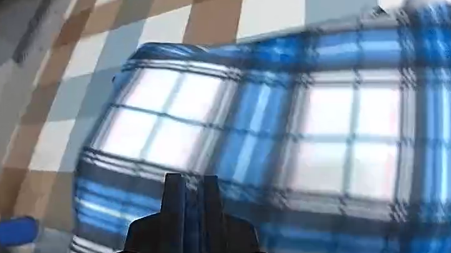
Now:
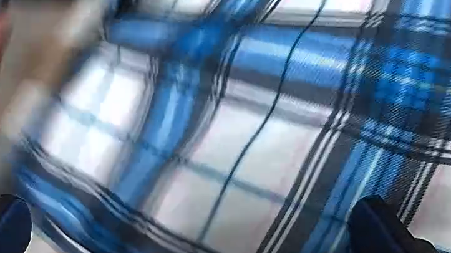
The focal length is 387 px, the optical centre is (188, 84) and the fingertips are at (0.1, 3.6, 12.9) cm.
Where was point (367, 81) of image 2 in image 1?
out of view
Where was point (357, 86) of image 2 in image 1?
out of view
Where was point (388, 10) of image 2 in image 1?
[412, 198]
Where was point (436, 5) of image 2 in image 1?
[450, 189]
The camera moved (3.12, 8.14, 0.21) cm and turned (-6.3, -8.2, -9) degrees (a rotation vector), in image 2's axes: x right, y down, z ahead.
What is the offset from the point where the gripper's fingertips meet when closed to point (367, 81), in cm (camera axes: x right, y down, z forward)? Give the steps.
Same point in image 1: out of view, so can't triangulate
Depth by eye ≈ 13.0 cm
Right of the camera ≈ 6.5 cm
Down from the camera ≈ -0.1 cm
From the fingertips = (right, down, depth) - fingertips = (6.5, -0.1, 13.0) - (0.1, 3.6, 12.9) = (6.4, -3.7, 0.1) cm
Between the fingers? no
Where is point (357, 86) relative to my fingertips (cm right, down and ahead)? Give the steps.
Same point in image 1: out of view, so can't triangulate
Depth by eye ≈ 13.2 cm
Right of the camera ≈ 6.2 cm
Down from the camera ≈ 0.1 cm
From the fingertips = (right, down, depth) - fingertips = (6.2, 0.1, 13.2) - (0.1, 3.6, 12.9) = (6.1, -3.5, 0.3) cm
Between the fingers? no
